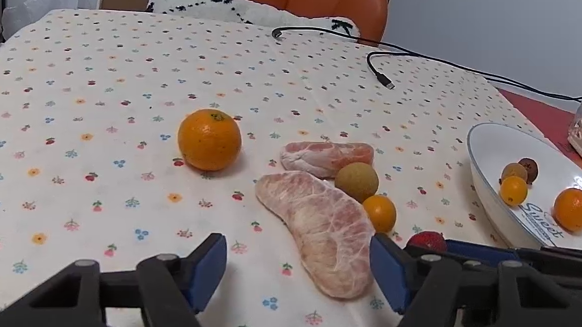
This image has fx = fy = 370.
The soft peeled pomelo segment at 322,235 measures 0.04 metres across.
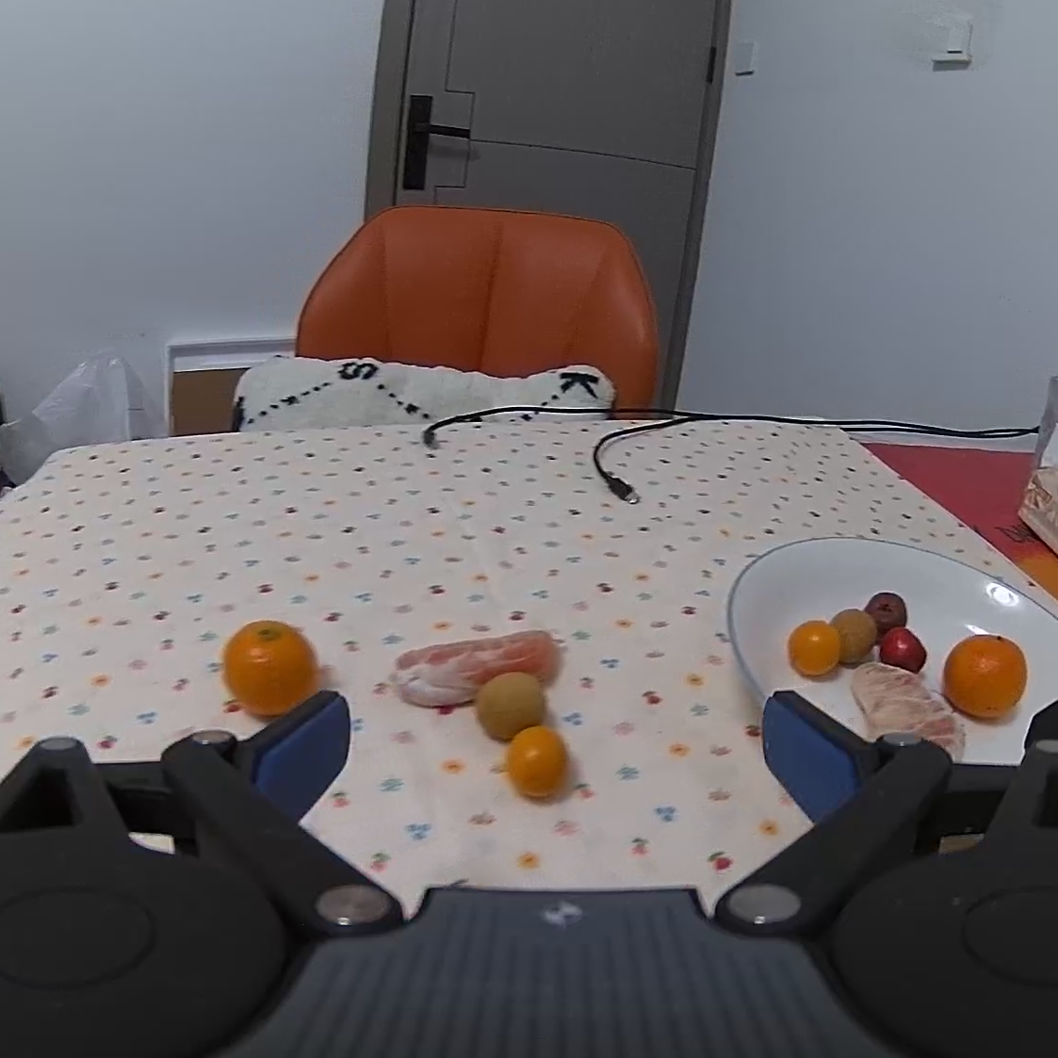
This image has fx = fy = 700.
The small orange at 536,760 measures 0.02 metres across.
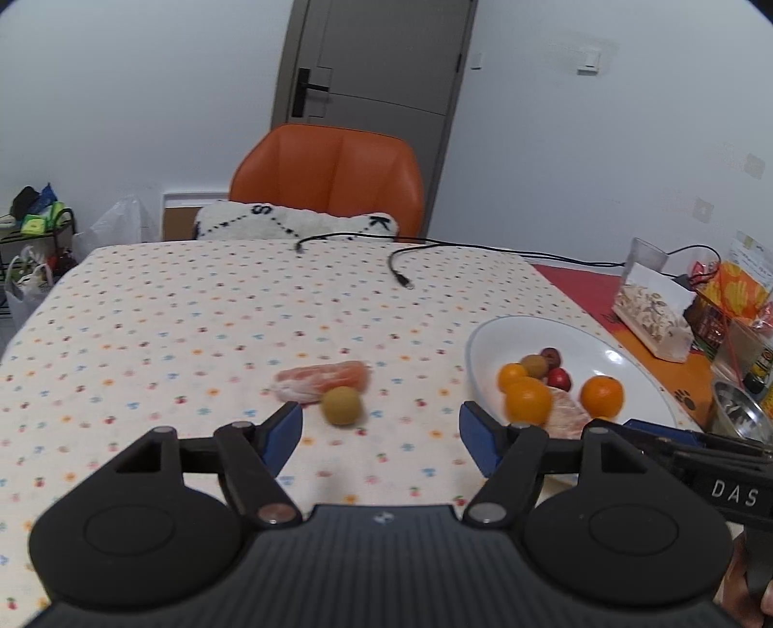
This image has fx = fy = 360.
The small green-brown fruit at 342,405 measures 0.03 metres across.
